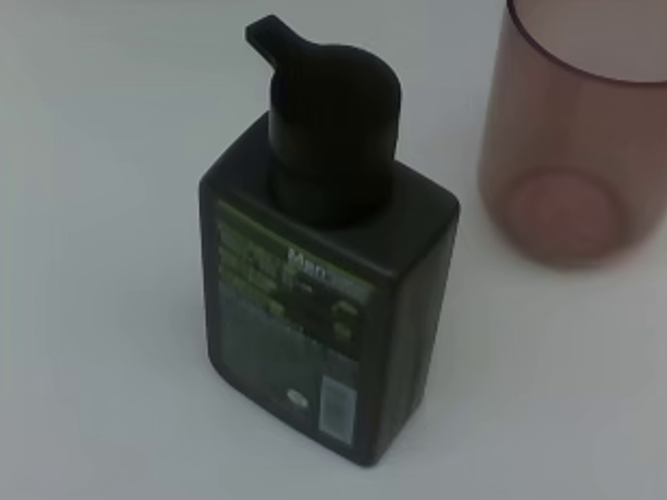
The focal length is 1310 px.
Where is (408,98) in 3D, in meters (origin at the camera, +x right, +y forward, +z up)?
(0.028, 0.500, 0.057)

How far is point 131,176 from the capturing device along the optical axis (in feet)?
1.548

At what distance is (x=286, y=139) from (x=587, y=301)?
172 mm

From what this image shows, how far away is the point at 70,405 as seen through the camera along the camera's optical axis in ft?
1.355

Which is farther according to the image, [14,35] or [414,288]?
[14,35]

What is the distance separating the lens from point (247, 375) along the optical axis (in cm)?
40.0

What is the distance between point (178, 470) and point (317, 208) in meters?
0.120

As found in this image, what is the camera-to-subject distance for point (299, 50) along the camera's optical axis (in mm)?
310

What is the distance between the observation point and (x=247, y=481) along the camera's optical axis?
40.0 centimetres

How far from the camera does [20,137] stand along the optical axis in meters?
0.480

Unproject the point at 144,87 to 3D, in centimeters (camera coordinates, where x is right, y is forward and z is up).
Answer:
(-7.2, 49.8, 6.2)

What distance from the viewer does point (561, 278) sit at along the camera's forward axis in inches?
17.75

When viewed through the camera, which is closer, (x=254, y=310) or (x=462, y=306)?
(x=254, y=310)

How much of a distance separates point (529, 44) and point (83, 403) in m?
0.176

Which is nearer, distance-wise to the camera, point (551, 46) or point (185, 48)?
point (551, 46)

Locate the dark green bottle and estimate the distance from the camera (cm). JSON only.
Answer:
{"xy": [325, 269], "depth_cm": 33.0}

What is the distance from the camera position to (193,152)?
18.88 inches

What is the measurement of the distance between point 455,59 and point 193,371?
0.564ft
